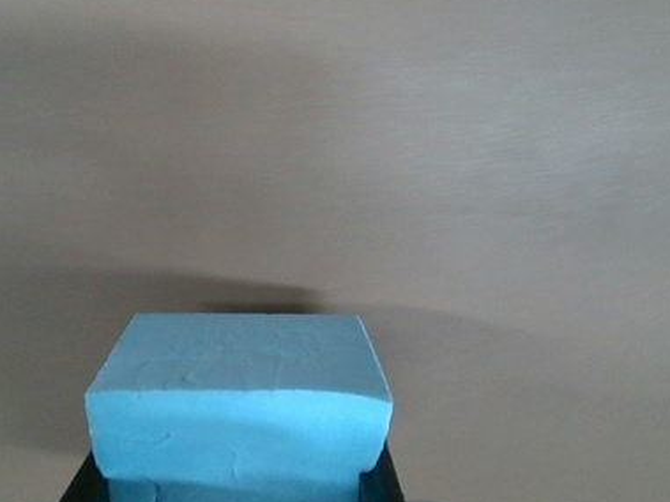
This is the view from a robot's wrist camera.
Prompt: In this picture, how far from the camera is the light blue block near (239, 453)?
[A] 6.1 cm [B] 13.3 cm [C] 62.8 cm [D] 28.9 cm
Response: B

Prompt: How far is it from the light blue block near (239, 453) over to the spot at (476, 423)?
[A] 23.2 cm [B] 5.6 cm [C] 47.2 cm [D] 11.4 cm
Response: D

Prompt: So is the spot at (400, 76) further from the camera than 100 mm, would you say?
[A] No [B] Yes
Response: B

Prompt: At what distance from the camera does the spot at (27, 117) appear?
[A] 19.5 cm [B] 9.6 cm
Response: A

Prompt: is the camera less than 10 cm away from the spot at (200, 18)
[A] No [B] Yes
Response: A

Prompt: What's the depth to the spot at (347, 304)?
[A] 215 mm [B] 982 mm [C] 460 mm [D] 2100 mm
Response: A

